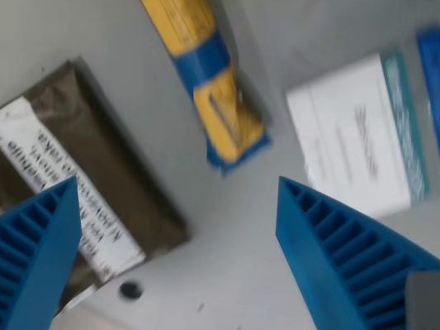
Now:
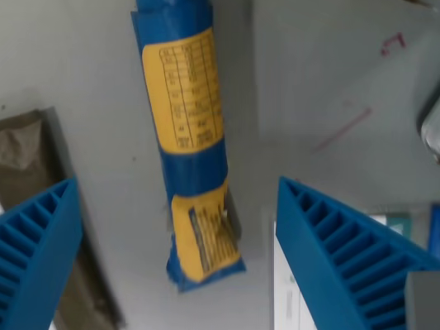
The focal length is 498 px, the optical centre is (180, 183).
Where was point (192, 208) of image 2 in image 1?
[210, 94]
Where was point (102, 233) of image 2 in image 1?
[149, 151]
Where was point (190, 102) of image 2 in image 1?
[180, 3]
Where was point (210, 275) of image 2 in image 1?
[244, 152]
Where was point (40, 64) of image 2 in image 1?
[59, 24]
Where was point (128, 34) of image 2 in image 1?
out of view
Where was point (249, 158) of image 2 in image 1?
[247, 46]
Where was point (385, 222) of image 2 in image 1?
[380, 65]
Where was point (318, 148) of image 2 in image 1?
[301, 18]
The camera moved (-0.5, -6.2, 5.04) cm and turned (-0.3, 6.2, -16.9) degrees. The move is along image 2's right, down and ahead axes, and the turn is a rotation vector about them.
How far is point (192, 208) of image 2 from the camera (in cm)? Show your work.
In image 1: (210, 94)
Lens distortion: small
With the camera's turn undone = (210, 94) rotated by (0.3, -6.2, 16.9) degrees = (182, 96)
Shift in y = 96 - 208 = -112 px
Pixels from centre = 96 - 183 = -87 px
Depth = (focal length * move down - pixels from centre * move ahead) / shift = (498 * (-6.2) - (-87) * 5.04) / (-112) = (-3087.6 - (-438.48)) / (-112) = -2649.12 / (-112) = 23.7 cm
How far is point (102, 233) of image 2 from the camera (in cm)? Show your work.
In image 1: (149, 151)
Lens distortion: small
With the camera's turn undone = (149, 151) rotated by (0.3, -6.2, 16.9) degrees = (106, 132)
Shift in y = 132 - 233 = -101 px
Pixels from centre = 132 - 183 = -51 px
Depth = (focal length * move down - pixels from centre * move ahead) / shift = (498 * (-6.2) - (-51) * 5.04) / (-101) = (-3087.6 - (-257.04)) / (-101) = -2830.56 / (-101) = 28.0 cm
